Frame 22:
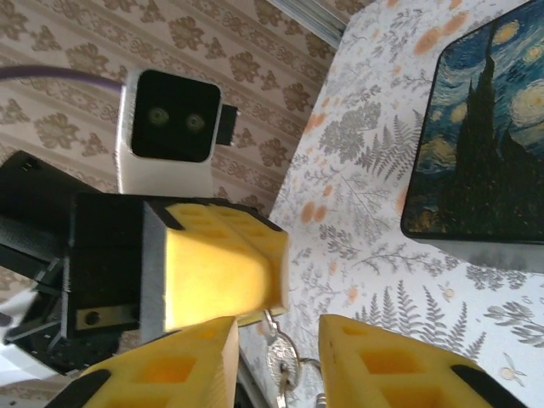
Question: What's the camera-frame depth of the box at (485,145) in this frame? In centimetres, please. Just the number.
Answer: 22.0

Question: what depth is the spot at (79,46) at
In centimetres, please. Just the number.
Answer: 60.5

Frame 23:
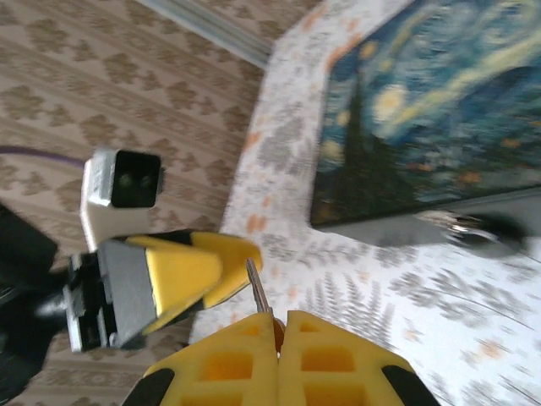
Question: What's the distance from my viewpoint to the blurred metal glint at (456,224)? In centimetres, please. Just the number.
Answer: 19.9

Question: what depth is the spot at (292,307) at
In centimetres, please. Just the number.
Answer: 42.1

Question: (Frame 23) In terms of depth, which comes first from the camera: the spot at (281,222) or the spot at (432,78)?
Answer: spot at (432,78)

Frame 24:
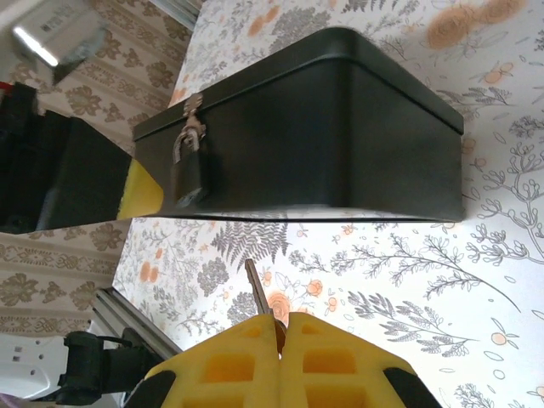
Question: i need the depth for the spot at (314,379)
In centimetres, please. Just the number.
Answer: 6.1

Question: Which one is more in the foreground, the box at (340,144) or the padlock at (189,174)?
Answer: box

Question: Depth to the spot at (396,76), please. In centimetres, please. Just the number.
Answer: 18.0

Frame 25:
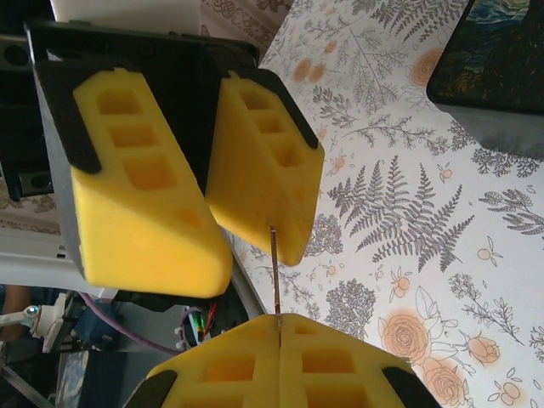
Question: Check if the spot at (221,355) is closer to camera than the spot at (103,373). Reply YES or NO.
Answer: YES.

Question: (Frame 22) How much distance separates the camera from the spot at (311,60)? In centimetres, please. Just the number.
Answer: 78.2

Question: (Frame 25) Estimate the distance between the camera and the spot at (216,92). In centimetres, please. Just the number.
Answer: 11.5

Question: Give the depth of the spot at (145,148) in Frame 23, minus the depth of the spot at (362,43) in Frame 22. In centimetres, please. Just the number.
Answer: 10.6

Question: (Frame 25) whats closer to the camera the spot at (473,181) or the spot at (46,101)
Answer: spot at (46,101)

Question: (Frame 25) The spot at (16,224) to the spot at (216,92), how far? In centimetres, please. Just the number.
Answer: 67.1

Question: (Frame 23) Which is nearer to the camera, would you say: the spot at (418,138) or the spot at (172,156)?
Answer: spot at (418,138)

